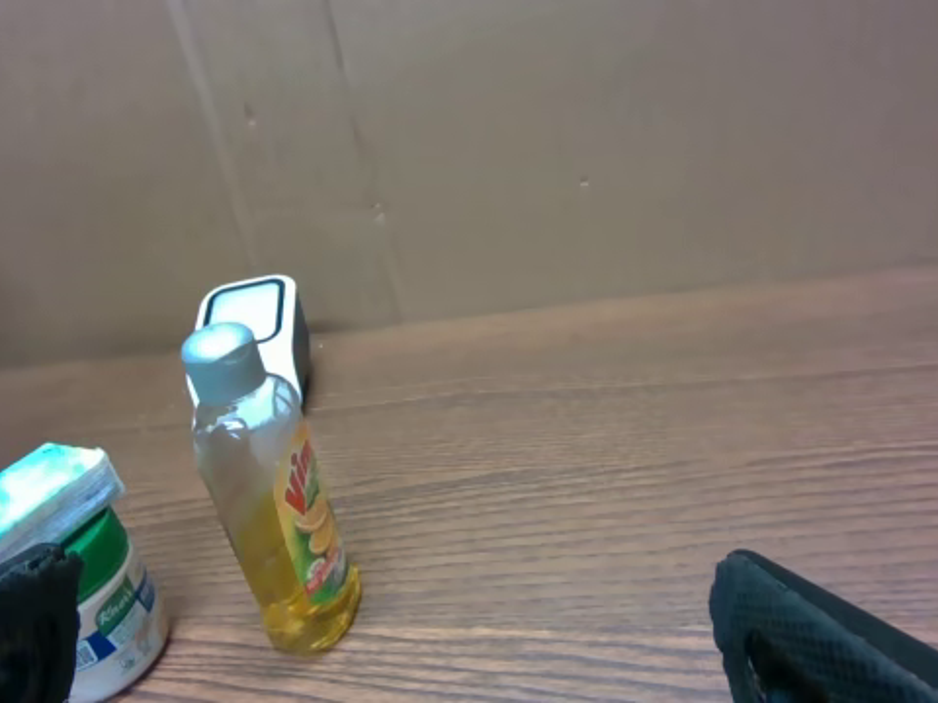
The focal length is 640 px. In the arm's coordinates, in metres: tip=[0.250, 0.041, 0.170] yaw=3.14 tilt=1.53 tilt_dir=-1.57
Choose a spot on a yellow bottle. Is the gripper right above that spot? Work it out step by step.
Yellow bottle: pixel (253, 448)
Where the gripper would land: below the picture
Gap right in the picture ~ -0.083 m
Gap up in the picture ~ 0.152 m
Picture right, in the arm's axes = (cos(yaw), sin(yaw)) = (cos(3.14), sin(3.14)) = (-1.000, 0.002)
Picture up, in the arm's axes = (-sin(yaw), cos(yaw)) = (-0.002, -1.000)
Move = gap right * picture right + gap up * picture up = -0.083 * (-1.000, 0.002) + 0.152 * (-0.002, -1.000) = (0.083, -0.152) m
New position = tip + move = (0.250, 0.041) + (0.083, -0.152) = (0.333, -0.111) m
Length of the move = sqrt(0.083**2 + (-0.152)**2) = 0.173 m
Lined up (within 0.02 m)? 0.173 >= 0.02, so no
